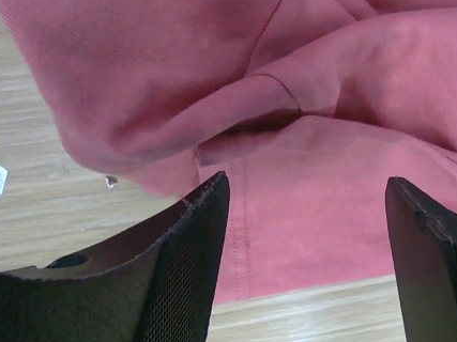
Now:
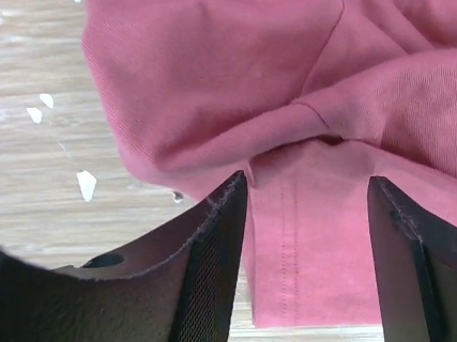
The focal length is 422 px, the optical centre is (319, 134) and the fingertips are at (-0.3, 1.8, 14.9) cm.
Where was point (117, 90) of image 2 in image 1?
[53, 64]
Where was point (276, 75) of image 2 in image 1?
[225, 44]
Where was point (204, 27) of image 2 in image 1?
out of view
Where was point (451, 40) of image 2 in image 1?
[389, 5]
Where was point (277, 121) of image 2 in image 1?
[242, 94]
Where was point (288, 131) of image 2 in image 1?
[253, 104]
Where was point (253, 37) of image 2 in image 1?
[199, 3]
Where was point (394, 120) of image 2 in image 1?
[347, 86]
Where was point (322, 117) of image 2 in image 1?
[287, 87]
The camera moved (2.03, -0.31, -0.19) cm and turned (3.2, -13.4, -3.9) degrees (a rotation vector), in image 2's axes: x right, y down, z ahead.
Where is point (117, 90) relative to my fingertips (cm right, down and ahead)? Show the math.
Same point in image 1: (53, 64)
Lens distortion: small
With the camera's turn undone = (53, 64) rotated by (-3.2, 13.4, 3.9) degrees = (180, 81)
Disparity in x = 180 - 117 = 63 px
Pixels from centre = 180 - 319 = -139 px
Depth = (focal length × move right - pixels from centre × move ahead) / disparity = (422 × 2.03 - (-139) × (-0.19)) / 63 = (856.66 - 26.41) / 63 = 830.25 / 63 = 13.2 cm
Right of the camera = (x - centre x) × depth / focal length = (117 - 319) × 13.2 / 422 = -6.3 cm
Down from the camera = (y - centre y) × depth / focal length = (90 - 134) × 13.2 / 422 = -1.4 cm
Offset = (right, down, depth) - fingertips = (-6.3, -1.4, 13.2) - (-0.3, 1.8, 14.9) = (-6.0, -3.2, -1.7) cm
Between the fingers? no
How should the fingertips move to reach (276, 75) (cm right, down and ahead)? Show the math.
Same point in image 1: (225, 44)
Lens distortion: small
With the camera's turn undone = (225, 44) rotated by (-3.2, 13.4, 3.9) degrees = (331, 68)
Disparity in x = 331 - 276 = 55 px
Pixels from centre = 331 - 319 = 12 px
Depth = (focal length × move right - pixels from centre × move ahead) / disparity = (422 × 2.03 - 12 × (-0.19)) / 55 = (856.66 - (-2.28)) / 55 = 858.94 / 55 = 15.6 cm
Right of the camera = (x - centre x) × depth / focal length = (276 - 319) × 15.6 / 422 = -1.6 cm
Down from the camera = (y - centre y) × depth / focal length = (75 - 134) × 15.6 / 422 = -2.2 cm
Offset = (right, down, depth) - fingertips = (-1.6, -2.2, 15.6) - (-0.3, 1.8, 14.9) = (-1.3, -4.0, 0.7) cm
Between the fingers? no
